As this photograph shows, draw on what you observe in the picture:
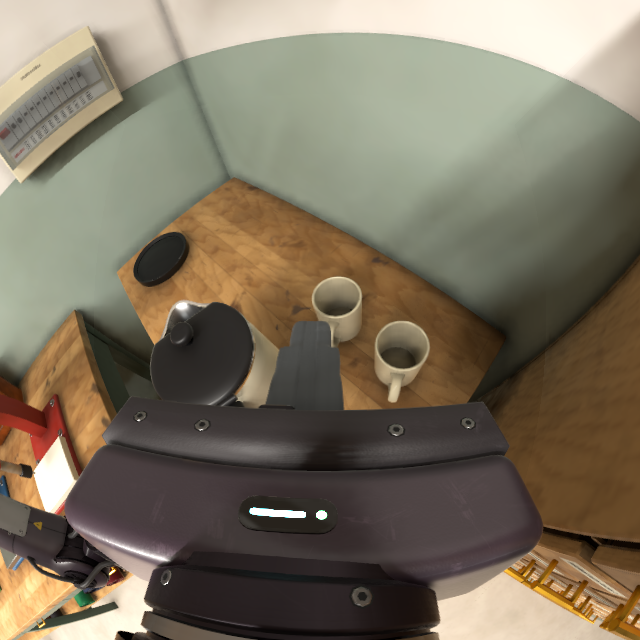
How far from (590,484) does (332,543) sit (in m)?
0.201

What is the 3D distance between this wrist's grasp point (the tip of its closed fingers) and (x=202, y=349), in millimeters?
141

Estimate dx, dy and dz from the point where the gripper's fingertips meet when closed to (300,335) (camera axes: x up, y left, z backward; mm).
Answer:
(2, 5, 21)

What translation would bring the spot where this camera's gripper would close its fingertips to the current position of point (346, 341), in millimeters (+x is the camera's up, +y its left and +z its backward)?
(-30, -52, -356)

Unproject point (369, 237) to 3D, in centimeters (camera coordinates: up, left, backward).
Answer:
(17.9, -10.7, -60.1)

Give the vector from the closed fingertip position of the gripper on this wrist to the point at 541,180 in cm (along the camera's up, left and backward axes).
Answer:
(17.2, -26.3, -7.5)

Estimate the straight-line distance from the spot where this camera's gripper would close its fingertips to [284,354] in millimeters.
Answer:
40

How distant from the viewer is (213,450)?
61mm

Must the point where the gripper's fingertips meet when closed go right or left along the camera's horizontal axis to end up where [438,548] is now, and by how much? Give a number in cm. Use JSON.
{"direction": "right", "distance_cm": 2.6}

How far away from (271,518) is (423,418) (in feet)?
0.153

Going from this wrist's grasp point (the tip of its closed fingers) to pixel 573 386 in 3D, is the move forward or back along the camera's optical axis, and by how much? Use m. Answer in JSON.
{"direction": "forward", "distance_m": 0.060}

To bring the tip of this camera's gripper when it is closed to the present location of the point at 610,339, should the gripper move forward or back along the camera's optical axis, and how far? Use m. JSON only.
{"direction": "forward", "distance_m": 0.024}

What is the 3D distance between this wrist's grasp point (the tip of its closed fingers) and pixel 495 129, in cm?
31.9

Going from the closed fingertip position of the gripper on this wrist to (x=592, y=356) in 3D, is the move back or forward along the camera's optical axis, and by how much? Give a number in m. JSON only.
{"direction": "forward", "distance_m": 0.049}

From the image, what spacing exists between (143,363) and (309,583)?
4.058 feet

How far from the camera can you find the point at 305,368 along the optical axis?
0.384ft

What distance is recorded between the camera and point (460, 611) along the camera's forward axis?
2.350 feet

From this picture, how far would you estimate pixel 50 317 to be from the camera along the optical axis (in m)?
0.635

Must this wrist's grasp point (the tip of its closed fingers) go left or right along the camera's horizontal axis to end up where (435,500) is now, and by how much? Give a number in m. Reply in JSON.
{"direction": "right", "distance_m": 0.028}

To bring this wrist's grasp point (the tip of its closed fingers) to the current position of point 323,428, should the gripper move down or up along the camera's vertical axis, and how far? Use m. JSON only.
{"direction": "down", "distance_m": 0.018}
